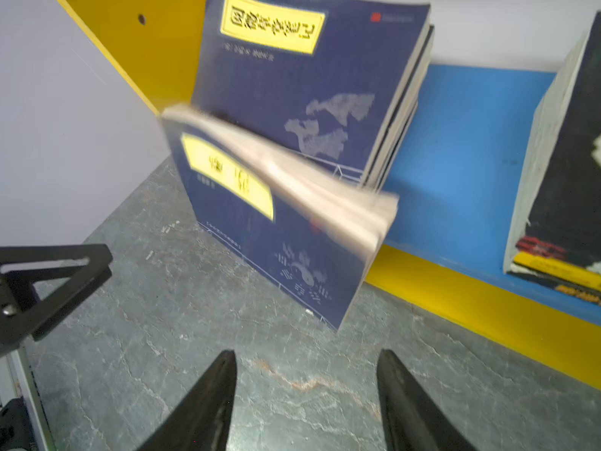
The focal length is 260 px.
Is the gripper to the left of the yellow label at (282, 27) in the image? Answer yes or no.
No.
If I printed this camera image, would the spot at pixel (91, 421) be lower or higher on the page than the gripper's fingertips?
Lower.
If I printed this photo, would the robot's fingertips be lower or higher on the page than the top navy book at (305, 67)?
Lower.
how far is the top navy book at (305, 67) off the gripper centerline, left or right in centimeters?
right by 0.3
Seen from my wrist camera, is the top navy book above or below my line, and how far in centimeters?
up by 9.7
